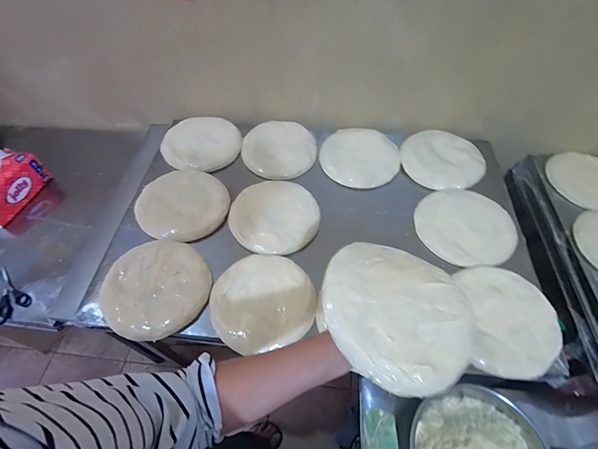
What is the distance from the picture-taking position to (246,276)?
0.643m

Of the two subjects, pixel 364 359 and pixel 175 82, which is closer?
pixel 364 359

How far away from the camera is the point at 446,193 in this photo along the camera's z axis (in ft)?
2.569

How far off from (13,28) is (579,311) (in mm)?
1446

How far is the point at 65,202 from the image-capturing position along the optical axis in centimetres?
95.8

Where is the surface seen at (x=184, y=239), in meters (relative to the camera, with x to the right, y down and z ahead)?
(-0.252, 0.033, 0.706)

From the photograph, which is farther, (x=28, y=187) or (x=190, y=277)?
(x=28, y=187)

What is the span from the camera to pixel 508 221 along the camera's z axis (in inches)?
28.64

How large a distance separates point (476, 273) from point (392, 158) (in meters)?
0.351

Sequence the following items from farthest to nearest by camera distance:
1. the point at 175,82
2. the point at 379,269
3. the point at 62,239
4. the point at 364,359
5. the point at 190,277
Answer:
the point at 175,82, the point at 62,239, the point at 190,277, the point at 379,269, the point at 364,359

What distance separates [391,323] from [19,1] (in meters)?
0.959

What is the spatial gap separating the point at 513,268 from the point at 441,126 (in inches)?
17.00

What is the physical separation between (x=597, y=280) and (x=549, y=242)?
148mm

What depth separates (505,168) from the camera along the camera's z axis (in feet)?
3.234

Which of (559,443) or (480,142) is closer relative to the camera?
(559,443)

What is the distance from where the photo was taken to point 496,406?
696 mm

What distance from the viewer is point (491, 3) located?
666 millimetres

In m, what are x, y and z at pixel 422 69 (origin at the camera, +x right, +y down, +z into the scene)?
(0.309, -0.389, 0.807)

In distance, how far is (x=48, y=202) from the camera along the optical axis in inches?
36.41

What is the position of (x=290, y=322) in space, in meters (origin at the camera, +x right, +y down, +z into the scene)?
(-0.015, 0.182, 0.598)

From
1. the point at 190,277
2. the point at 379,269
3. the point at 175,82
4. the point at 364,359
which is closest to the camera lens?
the point at 364,359

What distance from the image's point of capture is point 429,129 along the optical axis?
905 millimetres

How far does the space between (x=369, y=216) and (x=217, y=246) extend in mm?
432
